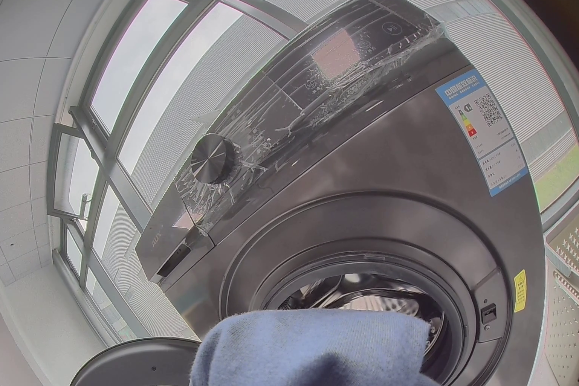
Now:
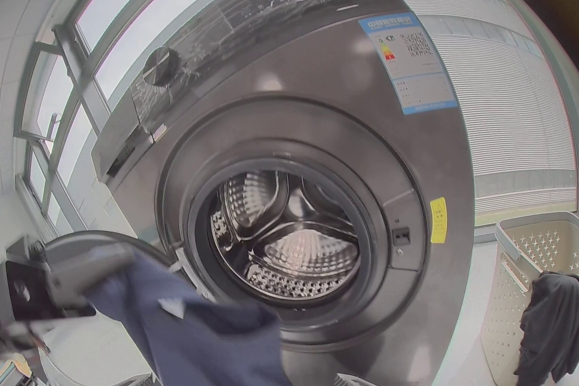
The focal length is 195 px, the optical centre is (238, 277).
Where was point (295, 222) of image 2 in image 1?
[354, 291]
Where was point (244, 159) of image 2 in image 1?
[326, 263]
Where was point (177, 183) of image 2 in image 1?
[244, 288]
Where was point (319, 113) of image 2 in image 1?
[407, 206]
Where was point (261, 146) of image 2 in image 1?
[344, 248]
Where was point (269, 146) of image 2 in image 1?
[354, 247]
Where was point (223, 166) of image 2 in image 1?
[300, 270]
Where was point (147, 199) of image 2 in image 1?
[208, 301]
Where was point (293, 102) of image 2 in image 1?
[378, 197]
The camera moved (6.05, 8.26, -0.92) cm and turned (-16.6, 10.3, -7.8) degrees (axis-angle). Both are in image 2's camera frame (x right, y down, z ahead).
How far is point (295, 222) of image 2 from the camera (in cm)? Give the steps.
Match in image 1: (354, 291)
Lens distortion: too large to triangulate
Estimated depth ≈ 54.1 cm
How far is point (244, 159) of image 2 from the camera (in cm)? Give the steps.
Match in image 1: (326, 263)
Lens distortion: too large to triangulate
Estimated depth ≈ 22.7 cm
